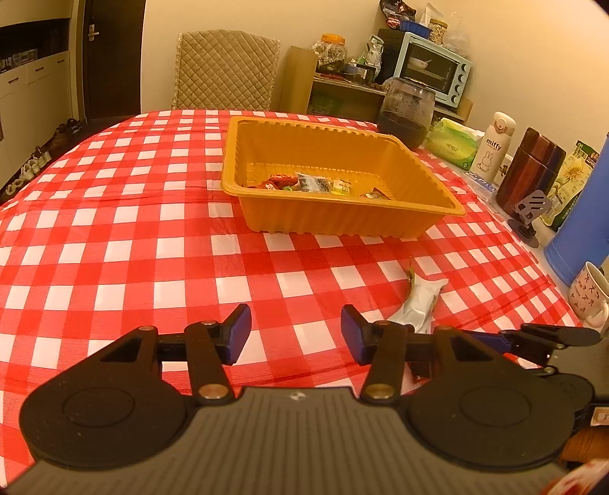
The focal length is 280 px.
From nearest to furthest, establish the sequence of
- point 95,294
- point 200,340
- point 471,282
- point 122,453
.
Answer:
point 122,453 < point 200,340 < point 95,294 < point 471,282

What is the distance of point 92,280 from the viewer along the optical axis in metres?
0.204

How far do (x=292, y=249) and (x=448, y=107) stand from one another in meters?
1.472

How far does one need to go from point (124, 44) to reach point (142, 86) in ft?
5.573

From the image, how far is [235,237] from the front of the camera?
282 millimetres

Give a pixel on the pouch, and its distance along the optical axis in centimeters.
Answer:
[418,304], 22.3 centimeters

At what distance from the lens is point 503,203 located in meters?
0.501

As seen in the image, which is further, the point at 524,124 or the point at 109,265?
the point at 524,124

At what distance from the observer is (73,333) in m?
0.163

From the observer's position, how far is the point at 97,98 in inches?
85.59

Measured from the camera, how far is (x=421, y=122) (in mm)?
568

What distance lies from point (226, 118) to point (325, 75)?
2.281ft

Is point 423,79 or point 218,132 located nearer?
point 218,132

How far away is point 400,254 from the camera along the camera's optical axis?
0.310m

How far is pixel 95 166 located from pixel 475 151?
81.2 centimetres

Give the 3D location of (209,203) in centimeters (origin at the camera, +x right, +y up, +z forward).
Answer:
(-10.1, 4.2, 31.4)

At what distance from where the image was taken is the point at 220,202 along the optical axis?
1.050 ft

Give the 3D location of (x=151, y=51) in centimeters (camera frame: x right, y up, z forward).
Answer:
(-69.1, 89.6, 99.3)
